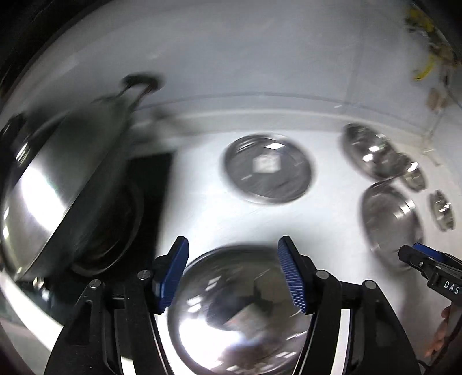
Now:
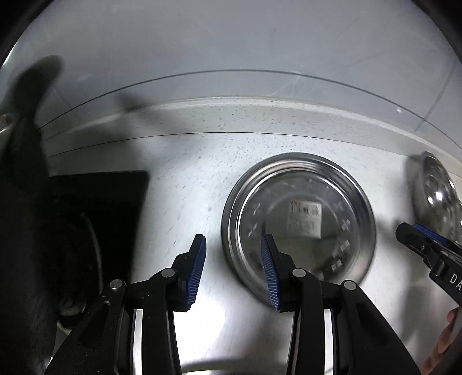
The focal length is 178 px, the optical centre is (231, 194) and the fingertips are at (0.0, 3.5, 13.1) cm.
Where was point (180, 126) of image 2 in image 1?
[190, 129]
